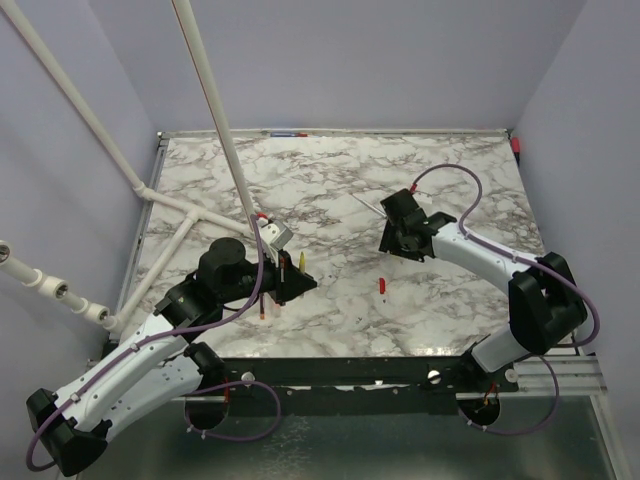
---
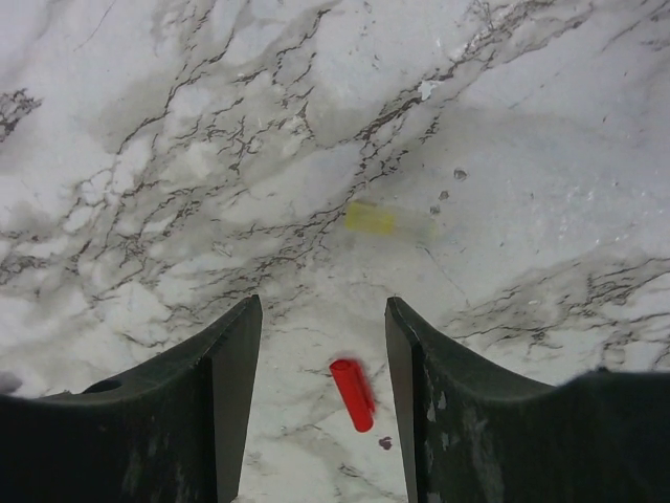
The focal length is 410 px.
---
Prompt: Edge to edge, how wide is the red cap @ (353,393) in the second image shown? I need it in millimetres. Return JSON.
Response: {"estimate_mm": 16}

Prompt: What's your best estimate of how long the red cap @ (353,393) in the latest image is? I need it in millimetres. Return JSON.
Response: {"estimate_mm": 42}

